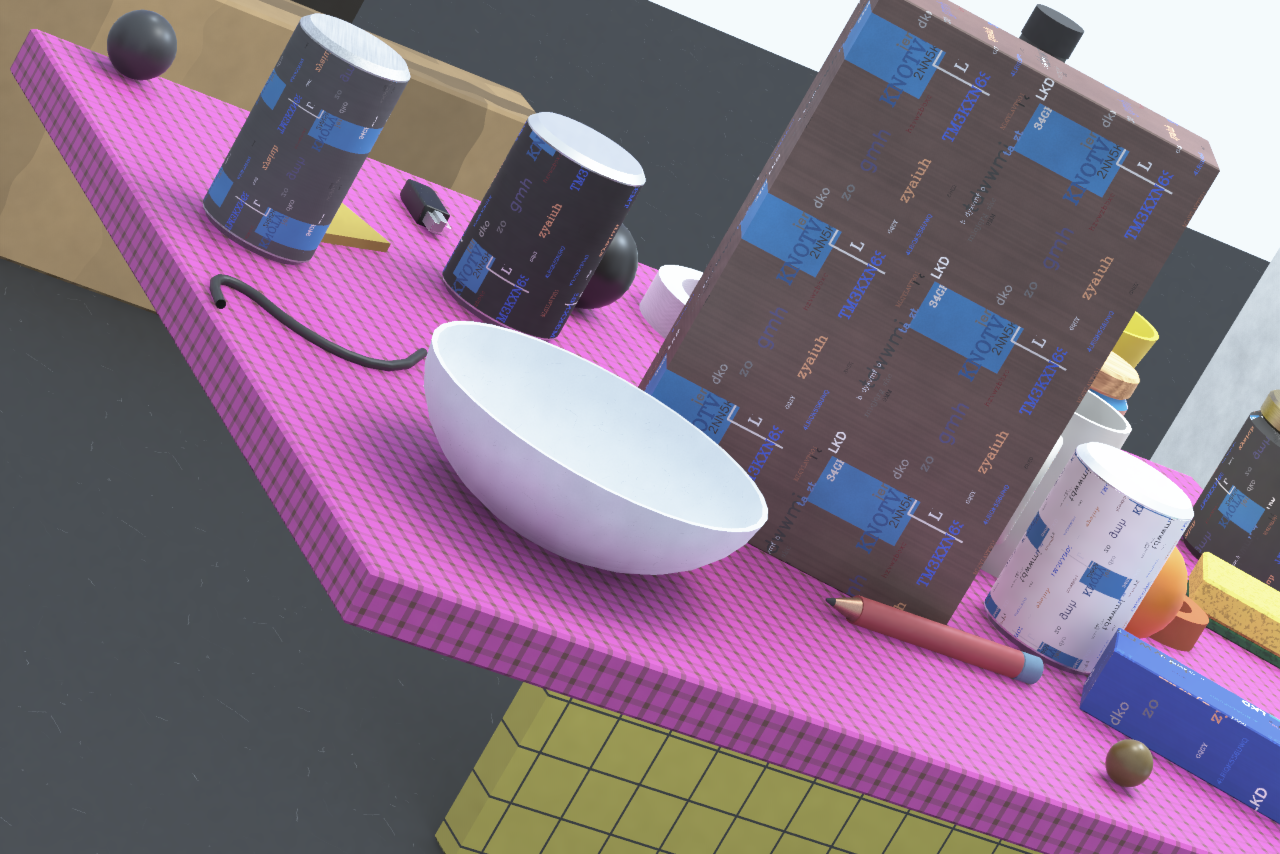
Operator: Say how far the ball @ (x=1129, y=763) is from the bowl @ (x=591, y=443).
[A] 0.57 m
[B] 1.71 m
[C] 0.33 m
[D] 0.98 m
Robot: C
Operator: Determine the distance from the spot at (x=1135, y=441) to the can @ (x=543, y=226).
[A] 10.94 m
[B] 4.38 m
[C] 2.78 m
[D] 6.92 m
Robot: B
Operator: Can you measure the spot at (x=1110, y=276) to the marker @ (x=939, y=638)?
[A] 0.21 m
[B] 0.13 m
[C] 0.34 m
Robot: A
